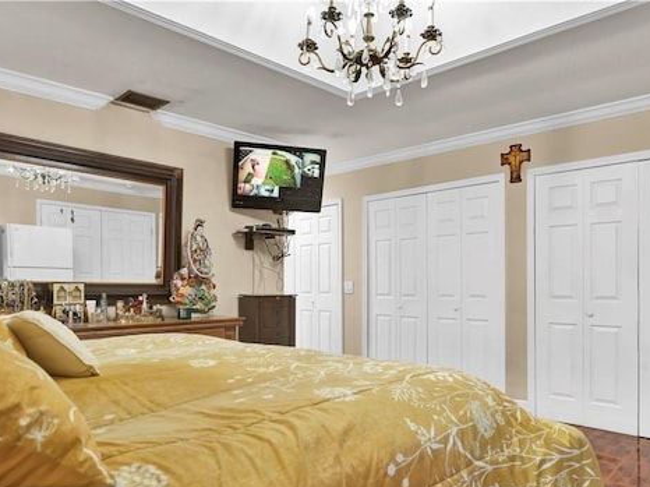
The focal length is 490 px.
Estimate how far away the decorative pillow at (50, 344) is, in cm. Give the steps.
Opposite edges: (0, 317), (99, 373)
Real span ≈ 33.3 cm
Span in the image = sqrt((99 - 0)^2 + (373 - 317)^2) = 114 px
Distance = focal length * real span / span in the image = 490 * 33.3 / 114 = 143.1 cm
